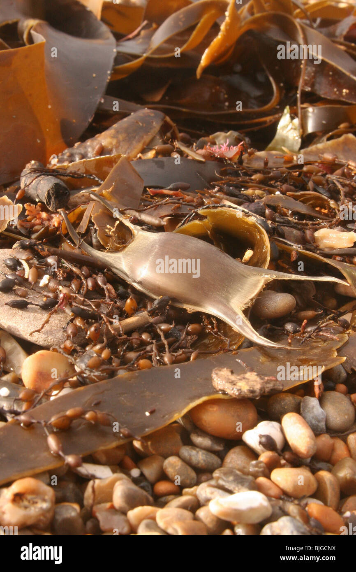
length the pebble at <224, 417> please
Options: 3.2 cm | 5.5 cm

3.2 cm

I'm curious how wide the pebble at <224, 417> is.

1.9 cm

What would a ruler say the white pebble at <241, 507> is, lengthwise?
Options: 1.5 cm | 0.9 cm | 2.6 cm

2.6 cm

